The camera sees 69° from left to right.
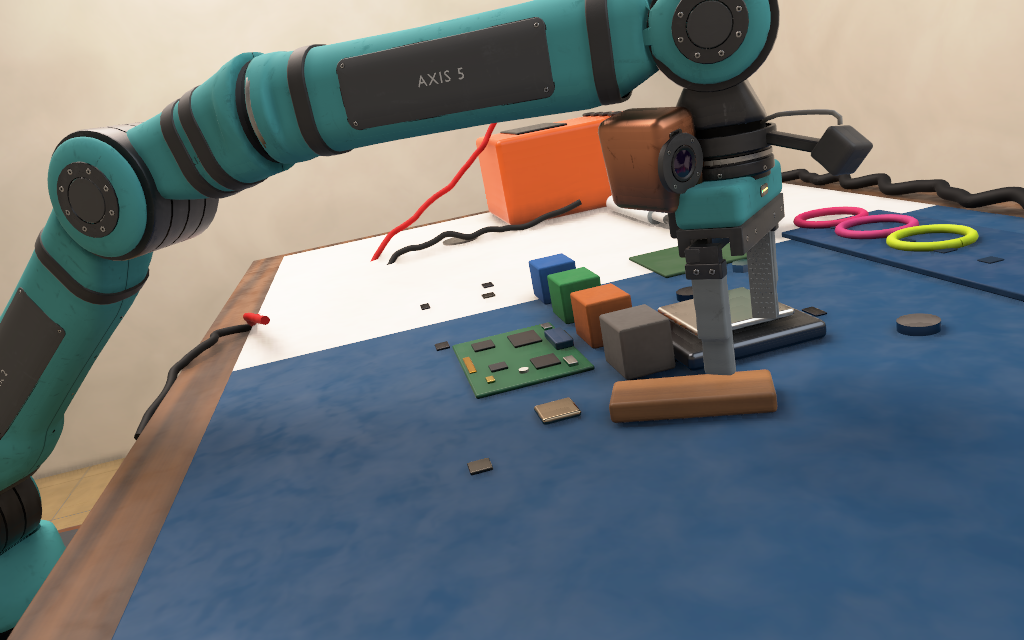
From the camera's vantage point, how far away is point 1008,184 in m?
1.807

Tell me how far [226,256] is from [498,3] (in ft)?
4.368

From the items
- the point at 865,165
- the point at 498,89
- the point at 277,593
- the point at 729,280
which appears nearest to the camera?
the point at 277,593

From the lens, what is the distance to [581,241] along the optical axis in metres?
1.311

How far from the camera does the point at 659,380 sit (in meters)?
0.636

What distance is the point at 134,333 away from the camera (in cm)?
270.3

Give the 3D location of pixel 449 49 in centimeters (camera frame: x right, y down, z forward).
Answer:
(-4.6, -19.8, 55.0)

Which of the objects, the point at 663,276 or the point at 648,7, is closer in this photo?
the point at 648,7

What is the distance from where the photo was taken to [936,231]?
0.937m

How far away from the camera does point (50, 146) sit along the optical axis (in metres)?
2.498

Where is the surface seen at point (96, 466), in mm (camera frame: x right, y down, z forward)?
(-1536, 541, 2775)

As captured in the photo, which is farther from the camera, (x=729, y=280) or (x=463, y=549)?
(x=729, y=280)

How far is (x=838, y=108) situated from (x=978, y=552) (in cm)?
225.7

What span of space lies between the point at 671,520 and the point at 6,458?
2.604ft

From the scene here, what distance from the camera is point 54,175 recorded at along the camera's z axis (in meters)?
0.679

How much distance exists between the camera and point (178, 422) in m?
0.823

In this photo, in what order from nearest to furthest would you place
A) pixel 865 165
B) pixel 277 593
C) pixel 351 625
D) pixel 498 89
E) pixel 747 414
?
pixel 351 625
pixel 277 593
pixel 498 89
pixel 747 414
pixel 865 165

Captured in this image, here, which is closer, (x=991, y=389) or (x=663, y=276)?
(x=991, y=389)

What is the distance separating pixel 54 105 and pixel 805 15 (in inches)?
97.00

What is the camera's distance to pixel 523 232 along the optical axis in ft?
4.891

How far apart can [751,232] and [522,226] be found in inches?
39.68

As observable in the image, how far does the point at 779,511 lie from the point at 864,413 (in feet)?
0.475

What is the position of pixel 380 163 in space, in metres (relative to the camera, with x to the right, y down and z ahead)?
(-0.479, -0.570, 2.734)
